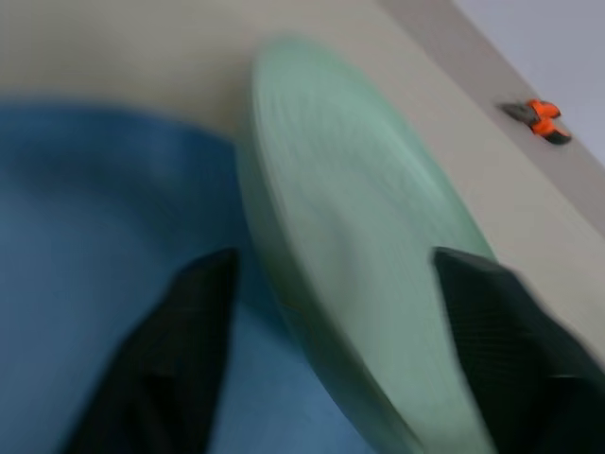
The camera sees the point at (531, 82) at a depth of 0.494 m.
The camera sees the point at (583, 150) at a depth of 0.517 m.
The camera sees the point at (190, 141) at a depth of 0.130 m.
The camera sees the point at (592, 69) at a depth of 0.462 m.
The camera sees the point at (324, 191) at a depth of 0.174 m.
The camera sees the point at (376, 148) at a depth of 0.210 m.
